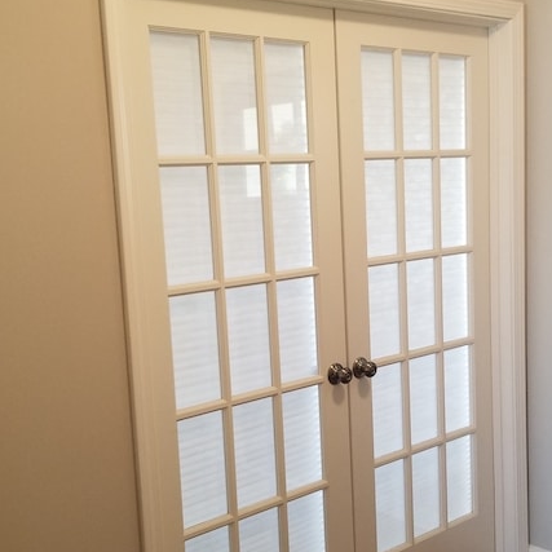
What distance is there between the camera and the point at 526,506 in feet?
10.4

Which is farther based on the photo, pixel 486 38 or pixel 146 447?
pixel 486 38

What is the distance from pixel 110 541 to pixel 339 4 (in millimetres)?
1581

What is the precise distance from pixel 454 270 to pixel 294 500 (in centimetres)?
98

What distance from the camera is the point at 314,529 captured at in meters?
2.66

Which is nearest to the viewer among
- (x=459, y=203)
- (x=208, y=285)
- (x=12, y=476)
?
(x=12, y=476)

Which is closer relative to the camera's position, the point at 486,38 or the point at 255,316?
the point at 255,316

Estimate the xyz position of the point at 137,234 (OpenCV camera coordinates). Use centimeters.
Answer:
(-33, -10, 215)

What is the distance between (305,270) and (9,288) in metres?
0.89

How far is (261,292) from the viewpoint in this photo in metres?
2.47

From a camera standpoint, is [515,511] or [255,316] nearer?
[255,316]

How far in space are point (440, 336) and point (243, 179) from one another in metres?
0.95

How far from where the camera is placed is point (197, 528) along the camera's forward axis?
2.35 m

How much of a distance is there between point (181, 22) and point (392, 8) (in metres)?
0.73

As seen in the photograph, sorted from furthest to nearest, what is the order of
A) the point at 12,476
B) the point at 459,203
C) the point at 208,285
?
the point at 459,203 > the point at 208,285 > the point at 12,476

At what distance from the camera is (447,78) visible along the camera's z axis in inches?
116

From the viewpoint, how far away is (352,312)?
2.66 meters

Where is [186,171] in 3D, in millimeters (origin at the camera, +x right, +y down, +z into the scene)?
(-227, -267, 2302)

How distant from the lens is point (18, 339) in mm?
1965

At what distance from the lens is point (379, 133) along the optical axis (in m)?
2.74

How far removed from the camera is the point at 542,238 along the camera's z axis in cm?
305

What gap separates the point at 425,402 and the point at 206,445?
91cm

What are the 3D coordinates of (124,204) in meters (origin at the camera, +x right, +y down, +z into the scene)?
(-0.35, -0.16, 2.10)
